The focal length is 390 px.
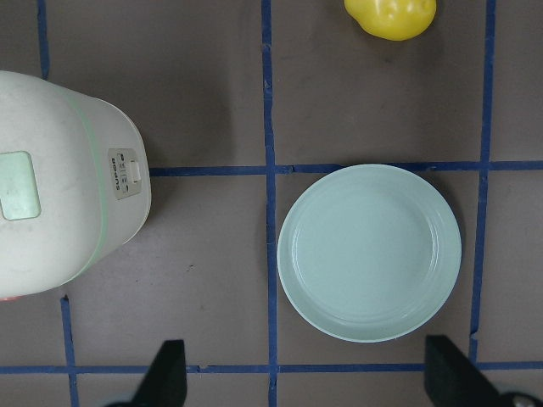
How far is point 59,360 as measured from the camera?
48.1cm

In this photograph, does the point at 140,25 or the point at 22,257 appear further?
the point at 140,25

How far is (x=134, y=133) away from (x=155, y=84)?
0.238ft

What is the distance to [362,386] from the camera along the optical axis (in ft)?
1.576

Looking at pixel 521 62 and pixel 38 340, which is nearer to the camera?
pixel 521 62

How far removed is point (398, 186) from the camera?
430 millimetres

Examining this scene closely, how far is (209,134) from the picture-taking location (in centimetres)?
44.1

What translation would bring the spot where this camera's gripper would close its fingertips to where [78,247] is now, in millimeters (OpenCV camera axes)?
(-153, -27, 121)

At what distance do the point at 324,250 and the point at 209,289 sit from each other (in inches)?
5.66

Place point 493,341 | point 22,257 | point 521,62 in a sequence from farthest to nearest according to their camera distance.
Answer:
point 493,341 → point 521,62 → point 22,257

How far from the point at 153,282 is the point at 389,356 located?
0.297m

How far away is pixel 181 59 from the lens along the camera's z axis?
430 millimetres

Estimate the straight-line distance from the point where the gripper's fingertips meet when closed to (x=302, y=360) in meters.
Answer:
0.345

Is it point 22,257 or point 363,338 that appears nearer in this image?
point 22,257

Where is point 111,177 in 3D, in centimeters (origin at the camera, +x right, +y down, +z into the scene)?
(-13.3, -1.9, 31.5)

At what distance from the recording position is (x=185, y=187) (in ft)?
1.476

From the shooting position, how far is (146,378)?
12.0 centimetres

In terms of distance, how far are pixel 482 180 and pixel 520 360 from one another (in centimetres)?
22.9

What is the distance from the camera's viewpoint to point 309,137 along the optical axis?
1.444 feet

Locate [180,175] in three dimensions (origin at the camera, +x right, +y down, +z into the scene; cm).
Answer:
(-11.0, -2.9, 44.8)

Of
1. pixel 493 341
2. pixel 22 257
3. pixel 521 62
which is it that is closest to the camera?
pixel 22 257

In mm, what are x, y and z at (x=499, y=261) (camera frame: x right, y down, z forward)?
(259, 71, 456)

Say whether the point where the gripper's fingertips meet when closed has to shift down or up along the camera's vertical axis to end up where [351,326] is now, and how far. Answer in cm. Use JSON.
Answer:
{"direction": "down", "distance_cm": 8.5}

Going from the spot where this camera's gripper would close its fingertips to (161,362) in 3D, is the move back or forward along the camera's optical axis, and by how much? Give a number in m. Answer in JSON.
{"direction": "back", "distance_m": 0.031}

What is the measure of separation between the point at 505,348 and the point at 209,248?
375 millimetres

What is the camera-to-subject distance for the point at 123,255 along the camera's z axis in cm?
46.2

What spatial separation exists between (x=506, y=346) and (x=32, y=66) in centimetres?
63.8
